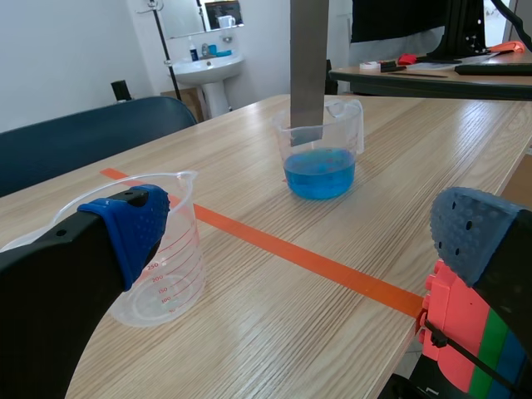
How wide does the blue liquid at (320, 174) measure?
I'd put it at 3 inches.
